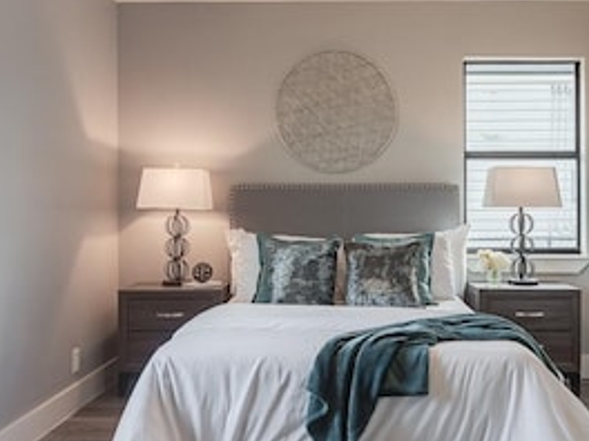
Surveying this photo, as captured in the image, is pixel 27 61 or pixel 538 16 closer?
pixel 27 61

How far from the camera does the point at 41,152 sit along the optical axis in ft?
11.5

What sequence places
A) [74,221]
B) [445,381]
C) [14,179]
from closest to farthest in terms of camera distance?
[445,381], [14,179], [74,221]

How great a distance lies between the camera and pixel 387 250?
12.7 feet

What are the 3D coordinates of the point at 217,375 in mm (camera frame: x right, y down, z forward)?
(-274, 559, 2480)

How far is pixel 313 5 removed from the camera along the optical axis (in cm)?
451

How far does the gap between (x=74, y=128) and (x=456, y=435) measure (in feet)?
8.82

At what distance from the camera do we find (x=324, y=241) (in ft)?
13.3

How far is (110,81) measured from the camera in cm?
449

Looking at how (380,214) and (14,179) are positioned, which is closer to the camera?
(14,179)

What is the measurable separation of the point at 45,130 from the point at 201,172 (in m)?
1.02

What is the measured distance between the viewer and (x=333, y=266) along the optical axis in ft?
12.8

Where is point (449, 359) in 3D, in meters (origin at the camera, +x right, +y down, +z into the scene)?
(0.57, 0.51, 2.46)

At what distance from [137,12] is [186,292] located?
6.42 ft

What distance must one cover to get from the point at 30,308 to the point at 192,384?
1308 millimetres

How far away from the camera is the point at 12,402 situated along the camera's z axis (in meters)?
3.22

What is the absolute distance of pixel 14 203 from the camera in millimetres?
3232

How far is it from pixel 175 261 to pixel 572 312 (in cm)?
245

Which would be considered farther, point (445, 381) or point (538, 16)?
point (538, 16)

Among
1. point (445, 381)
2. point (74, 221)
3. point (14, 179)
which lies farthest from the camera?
point (74, 221)

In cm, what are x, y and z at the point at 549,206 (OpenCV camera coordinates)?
(155, -9, 406)

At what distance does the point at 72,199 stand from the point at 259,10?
5.81 ft

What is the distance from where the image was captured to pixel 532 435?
2331 mm
